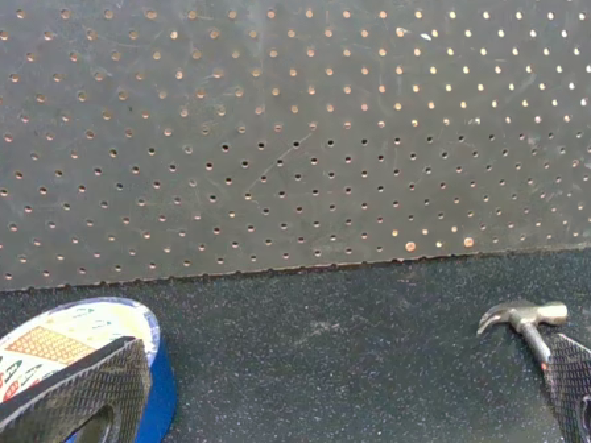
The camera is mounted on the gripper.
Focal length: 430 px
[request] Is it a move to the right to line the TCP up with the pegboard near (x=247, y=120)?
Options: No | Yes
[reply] No
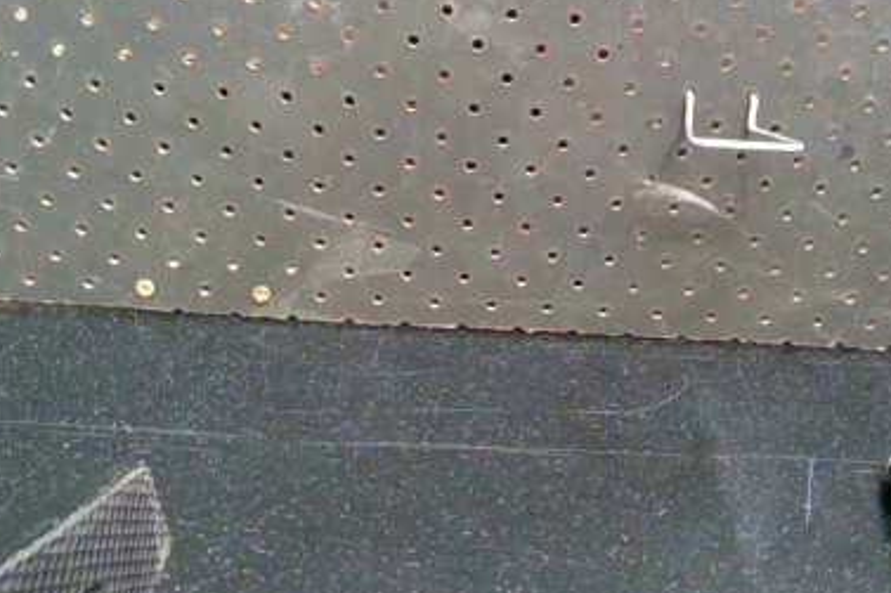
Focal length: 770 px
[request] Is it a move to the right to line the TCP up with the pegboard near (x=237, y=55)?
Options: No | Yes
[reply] No
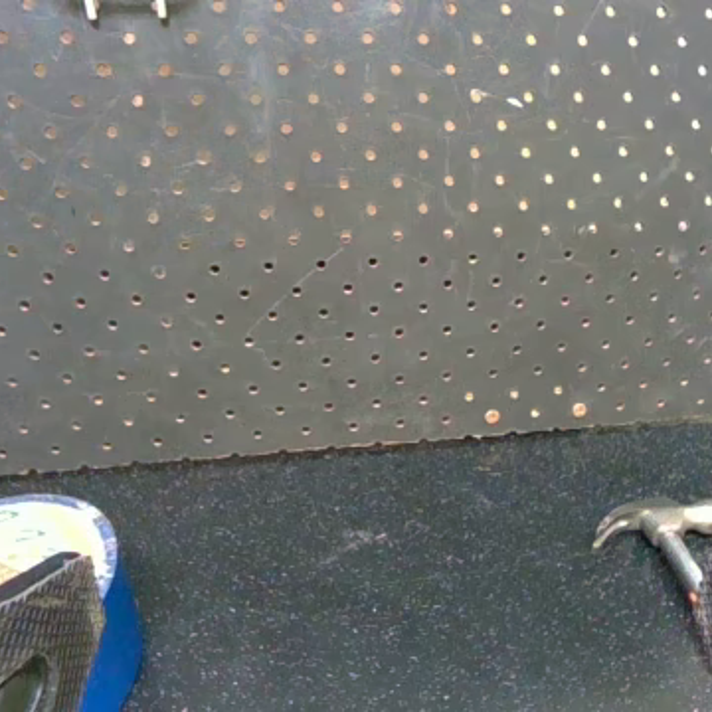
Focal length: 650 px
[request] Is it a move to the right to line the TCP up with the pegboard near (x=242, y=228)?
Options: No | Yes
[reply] No
